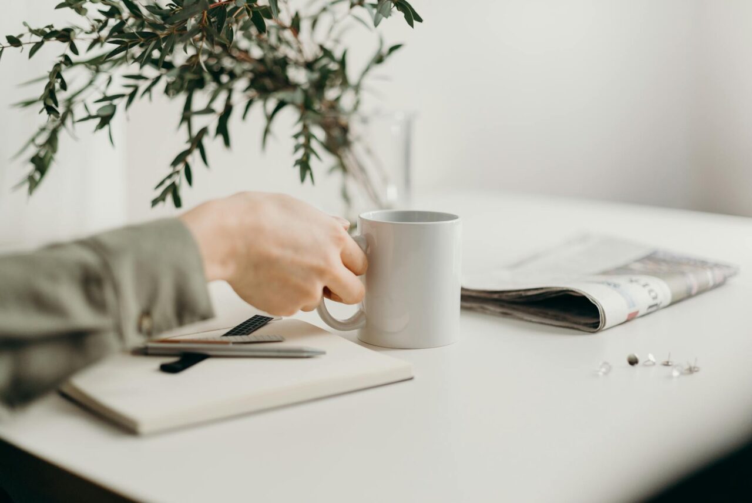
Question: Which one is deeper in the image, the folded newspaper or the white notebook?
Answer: My answer is the folded newspaper.

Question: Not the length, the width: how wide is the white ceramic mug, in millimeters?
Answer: About 96 millimeters, judging by the image.

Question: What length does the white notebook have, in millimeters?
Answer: 213 millimeters end to end.

